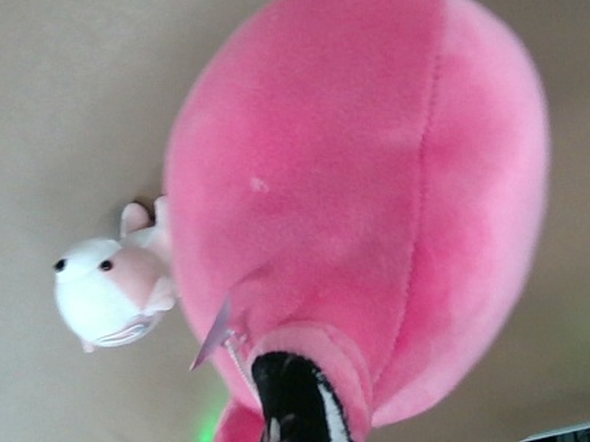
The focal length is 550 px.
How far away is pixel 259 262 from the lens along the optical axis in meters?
0.165

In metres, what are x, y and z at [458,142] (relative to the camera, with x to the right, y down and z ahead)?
(0.050, -0.024, 0.164)

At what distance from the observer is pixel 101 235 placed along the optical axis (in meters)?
0.716

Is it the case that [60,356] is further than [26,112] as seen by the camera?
Yes

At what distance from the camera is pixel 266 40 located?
187 mm

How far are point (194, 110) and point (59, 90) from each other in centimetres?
43.2

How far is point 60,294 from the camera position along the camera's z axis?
1.802 feet

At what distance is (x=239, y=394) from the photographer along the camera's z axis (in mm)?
163

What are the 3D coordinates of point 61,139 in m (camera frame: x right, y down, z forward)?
(-0.248, -0.087, 0.617)

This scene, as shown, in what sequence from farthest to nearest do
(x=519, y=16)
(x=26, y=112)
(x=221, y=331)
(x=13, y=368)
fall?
(x=13, y=368) → (x=26, y=112) → (x=519, y=16) → (x=221, y=331)

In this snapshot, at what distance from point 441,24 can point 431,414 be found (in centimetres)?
78.8

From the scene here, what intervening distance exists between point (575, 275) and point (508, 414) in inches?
13.07

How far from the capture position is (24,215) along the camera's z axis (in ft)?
2.368

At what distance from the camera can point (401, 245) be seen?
15.6 cm

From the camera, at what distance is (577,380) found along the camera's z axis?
2.339 ft

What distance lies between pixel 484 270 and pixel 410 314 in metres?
0.027

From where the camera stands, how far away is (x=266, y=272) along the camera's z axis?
162 mm

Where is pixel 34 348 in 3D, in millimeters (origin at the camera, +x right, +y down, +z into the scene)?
(-442, 219, 983)

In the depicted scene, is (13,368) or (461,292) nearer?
(461,292)

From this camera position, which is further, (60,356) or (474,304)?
(60,356)

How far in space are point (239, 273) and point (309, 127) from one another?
0.050 meters

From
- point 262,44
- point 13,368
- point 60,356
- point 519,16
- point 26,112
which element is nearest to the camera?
point 262,44
